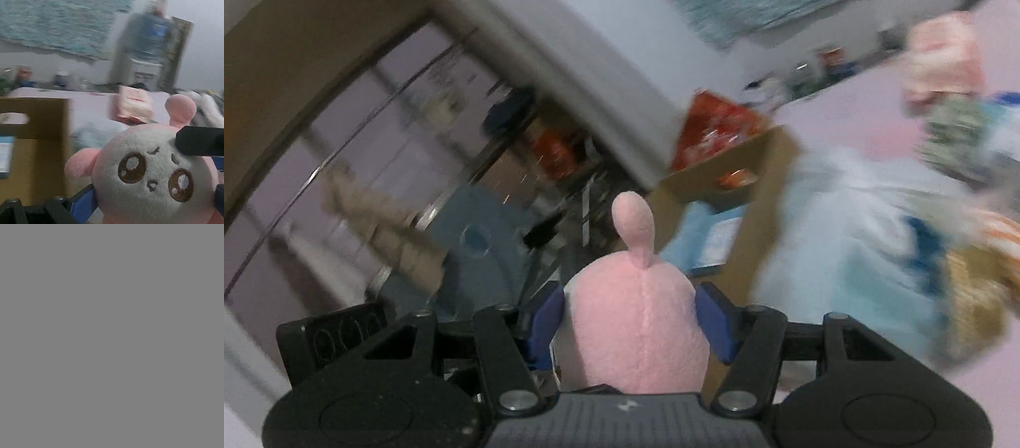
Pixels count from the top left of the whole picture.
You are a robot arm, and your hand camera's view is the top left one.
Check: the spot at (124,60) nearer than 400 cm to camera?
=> yes
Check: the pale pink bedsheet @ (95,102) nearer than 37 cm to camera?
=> no
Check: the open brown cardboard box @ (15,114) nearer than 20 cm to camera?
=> no
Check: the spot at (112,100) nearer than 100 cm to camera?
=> yes
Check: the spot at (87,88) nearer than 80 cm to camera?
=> no
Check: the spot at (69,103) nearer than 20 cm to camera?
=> no
